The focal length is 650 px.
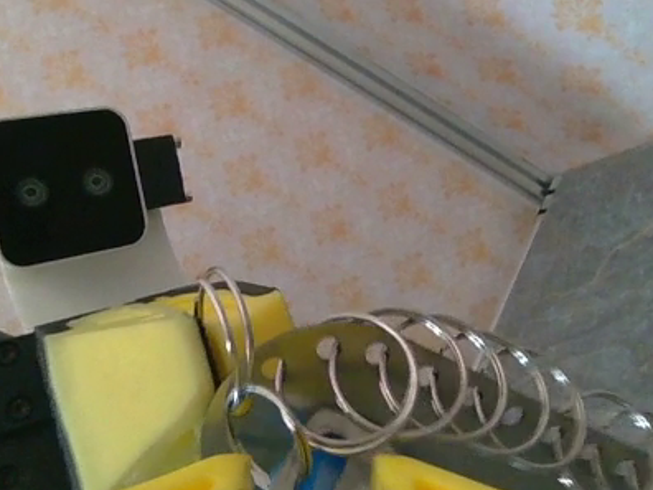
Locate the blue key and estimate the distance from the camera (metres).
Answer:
(317, 484), 0.102 metres

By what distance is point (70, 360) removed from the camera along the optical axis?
4.50 inches

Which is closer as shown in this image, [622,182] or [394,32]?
[622,182]

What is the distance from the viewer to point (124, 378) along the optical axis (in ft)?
0.362

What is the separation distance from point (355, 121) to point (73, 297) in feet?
2.255

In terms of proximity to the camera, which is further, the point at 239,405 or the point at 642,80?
the point at 642,80

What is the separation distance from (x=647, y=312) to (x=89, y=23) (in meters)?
0.676

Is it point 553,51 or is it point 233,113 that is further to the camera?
point 233,113

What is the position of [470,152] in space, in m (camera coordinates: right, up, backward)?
(0.191, 0.123, -0.859)

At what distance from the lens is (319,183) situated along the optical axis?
82.0 cm

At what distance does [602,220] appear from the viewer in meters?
0.678

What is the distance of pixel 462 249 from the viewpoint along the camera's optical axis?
86.3 centimetres

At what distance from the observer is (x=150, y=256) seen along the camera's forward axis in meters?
0.192

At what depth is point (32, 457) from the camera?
0.159 metres

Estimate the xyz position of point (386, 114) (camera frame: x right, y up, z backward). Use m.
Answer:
(0.079, 0.172, -0.851)

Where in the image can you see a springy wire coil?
(505, 396)

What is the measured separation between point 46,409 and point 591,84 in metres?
0.638

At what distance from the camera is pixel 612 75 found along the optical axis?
629 millimetres

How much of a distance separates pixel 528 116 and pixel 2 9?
2.070 ft
